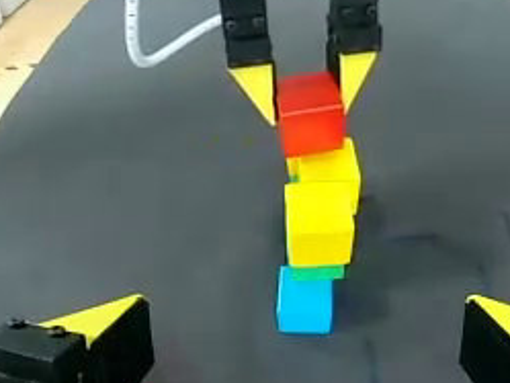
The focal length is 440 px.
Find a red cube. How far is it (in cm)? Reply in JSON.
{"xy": [312, 115], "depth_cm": 20.5}
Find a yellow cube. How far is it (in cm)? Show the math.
Position in the image: (320, 222)
Endpoints: (319, 183), (319, 265)
Size in the image = 265 - 183 = 82 px
Real size ≈ 3.9 cm
Depth = focal length * real size / size in the image = 440 * 3.9 / 82 = 20.9 cm
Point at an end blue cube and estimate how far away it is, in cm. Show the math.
Position in the image: (302, 300)
Endpoints: (277, 300), (332, 300)
Size in the image = 332 - 277 = 55 px
Real size ≈ 3.0 cm
Depth = focal length * real size / size in the image = 440 * 3.0 / 55 = 24.0 cm
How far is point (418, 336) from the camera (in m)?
0.239
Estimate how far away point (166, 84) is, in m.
0.425
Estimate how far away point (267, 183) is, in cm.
33.0
